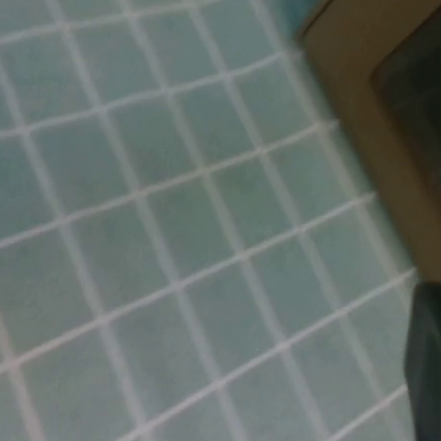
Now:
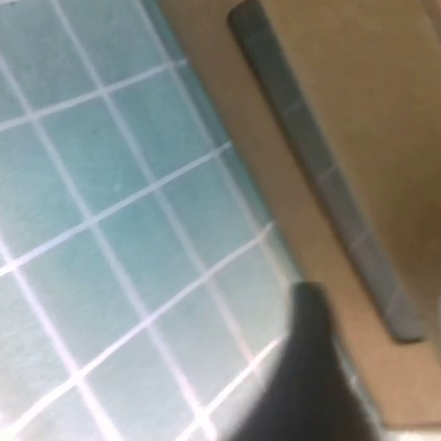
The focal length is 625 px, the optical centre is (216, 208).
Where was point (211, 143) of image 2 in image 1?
[353, 195]
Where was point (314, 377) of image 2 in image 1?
on the gripper
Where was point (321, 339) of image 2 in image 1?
on the gripper
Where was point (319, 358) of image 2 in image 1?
on the gripper
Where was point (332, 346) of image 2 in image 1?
on the gripper
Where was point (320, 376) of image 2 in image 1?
on the gripper
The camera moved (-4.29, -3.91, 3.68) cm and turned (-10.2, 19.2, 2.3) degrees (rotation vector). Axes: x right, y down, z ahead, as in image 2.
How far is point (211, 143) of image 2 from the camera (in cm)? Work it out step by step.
Same point in image 1: (353, 195)
Lens distortion: small
Without the rotation = (353, 195) rotated by (10.2, -19.2, -2.3) degrees = (138, 81)
Shift in x = 138 - 211 = -73 px
Pixels from centre = 138 - 216 = -78 px
Depth = (focal length * move right - pixels from centre * move ahead) / shift = (625 * (-4.29) - (-78) * 3.68) / (-73) = (-2681.25 - (-287.04)) / (-73) = -2394.21 / (-73) = 32.8 cm
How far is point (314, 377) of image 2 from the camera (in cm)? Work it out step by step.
Same point in image 1: it moves with the camera, so can't triangulate
Depth ~ 8.3 cm
